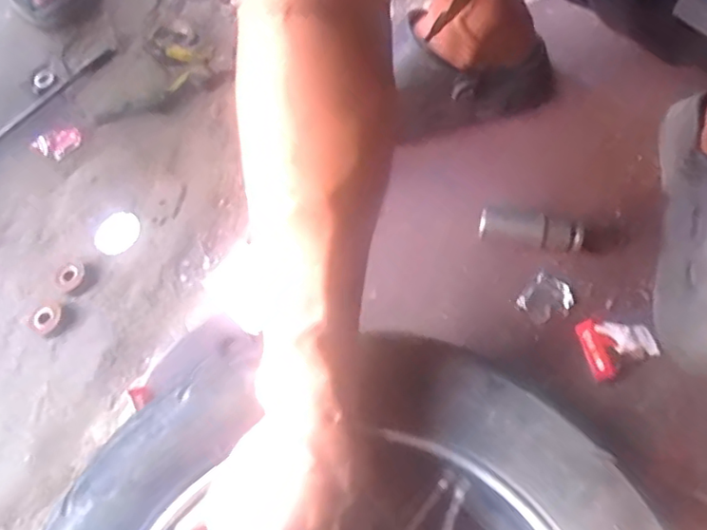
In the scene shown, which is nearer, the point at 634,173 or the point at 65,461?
the point at 65,461

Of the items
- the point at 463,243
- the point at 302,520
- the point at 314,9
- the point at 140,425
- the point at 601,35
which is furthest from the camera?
the point at 601,35

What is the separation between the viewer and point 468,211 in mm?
518

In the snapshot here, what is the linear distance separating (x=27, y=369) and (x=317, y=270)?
1.094 feet

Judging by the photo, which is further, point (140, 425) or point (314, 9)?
point (140, 425)

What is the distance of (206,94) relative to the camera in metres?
0.642

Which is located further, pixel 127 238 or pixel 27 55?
pixel 27 55

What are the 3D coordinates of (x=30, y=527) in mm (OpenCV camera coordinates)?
(-238, 194, 447)

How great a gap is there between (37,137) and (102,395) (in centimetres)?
31.7

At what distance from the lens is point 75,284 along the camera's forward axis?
526 mm

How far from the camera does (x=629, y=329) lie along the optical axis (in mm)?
459

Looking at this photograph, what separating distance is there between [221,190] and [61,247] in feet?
0.515

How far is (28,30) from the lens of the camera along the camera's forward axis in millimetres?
780

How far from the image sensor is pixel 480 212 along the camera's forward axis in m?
0.519

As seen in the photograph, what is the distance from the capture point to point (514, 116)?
548mm

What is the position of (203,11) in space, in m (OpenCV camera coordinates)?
(-0.179, -0.303, 0.723)

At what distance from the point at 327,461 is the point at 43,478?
27.9cm

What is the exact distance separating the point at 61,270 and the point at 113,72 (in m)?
0.269

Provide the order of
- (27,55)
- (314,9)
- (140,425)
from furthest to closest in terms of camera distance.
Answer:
(27,55), (140,425), (314,9)

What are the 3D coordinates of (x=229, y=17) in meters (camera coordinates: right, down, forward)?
(-0.145, -0.288, 0.705)

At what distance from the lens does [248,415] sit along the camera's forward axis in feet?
1.163

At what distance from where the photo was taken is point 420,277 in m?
0.509

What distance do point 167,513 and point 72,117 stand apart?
0.480 meters
